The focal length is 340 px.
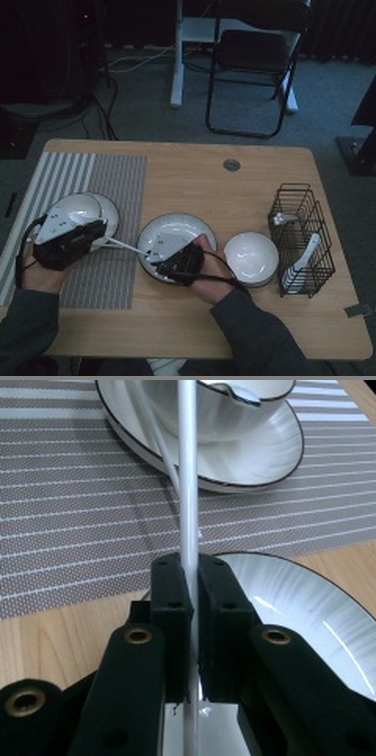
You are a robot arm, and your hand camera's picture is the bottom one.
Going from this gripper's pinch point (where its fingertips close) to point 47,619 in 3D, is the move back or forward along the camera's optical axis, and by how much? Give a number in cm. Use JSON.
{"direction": "forward", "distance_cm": 6.7}

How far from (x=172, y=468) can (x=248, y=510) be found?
8.2cm

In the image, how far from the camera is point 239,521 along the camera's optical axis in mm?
269

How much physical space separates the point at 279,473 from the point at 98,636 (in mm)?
191

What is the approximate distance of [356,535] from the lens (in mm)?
314

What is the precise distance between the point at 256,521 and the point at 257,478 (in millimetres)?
37

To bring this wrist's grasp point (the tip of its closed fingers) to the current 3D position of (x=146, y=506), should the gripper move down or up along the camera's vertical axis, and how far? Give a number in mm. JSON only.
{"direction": "up", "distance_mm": 53}

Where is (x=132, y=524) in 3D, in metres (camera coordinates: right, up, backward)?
(-0.038, 0.029, -0.230)

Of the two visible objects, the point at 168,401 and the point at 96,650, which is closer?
the point at 96,650

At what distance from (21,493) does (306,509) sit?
23.1 cm

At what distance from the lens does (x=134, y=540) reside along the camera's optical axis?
0.22 meters

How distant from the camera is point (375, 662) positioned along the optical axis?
211 millimetres

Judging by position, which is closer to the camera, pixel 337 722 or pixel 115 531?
pixel 337 722

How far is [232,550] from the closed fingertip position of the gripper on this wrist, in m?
0.15

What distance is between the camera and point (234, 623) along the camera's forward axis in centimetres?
7.4

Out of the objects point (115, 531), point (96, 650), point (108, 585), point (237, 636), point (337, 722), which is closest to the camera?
point (337, 722)

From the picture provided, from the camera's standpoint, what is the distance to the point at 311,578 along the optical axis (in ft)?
0.70

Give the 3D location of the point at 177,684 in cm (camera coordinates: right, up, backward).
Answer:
(-0.2, -2.7, -7.8)

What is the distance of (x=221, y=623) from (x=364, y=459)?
38.2cm

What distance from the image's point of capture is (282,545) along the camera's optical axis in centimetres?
27.4

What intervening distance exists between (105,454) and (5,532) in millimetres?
99

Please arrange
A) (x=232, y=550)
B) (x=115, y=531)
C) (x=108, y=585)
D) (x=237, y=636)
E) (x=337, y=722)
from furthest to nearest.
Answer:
(x=232, y=550) → (x=115, y=531) → (x=108, y=585) → (x=237, y=636) → (x=337, y=722)

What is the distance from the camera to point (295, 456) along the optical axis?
0.952ft

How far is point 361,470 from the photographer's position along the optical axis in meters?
0.37

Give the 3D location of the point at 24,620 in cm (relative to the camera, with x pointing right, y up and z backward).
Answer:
(-8.8, -2.8, -17.4)

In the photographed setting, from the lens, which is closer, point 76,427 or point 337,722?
point 337,722

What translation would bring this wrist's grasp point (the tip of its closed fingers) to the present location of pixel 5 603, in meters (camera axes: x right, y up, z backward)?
(-0.096, -0.011, -0.062)
